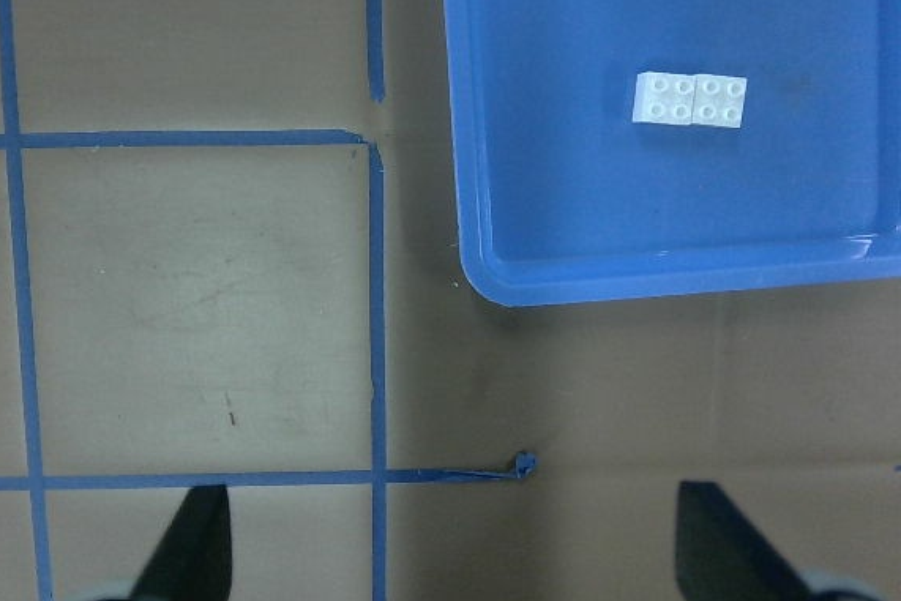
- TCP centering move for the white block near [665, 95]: right: 16 centimeters, then up: 11 centimeters
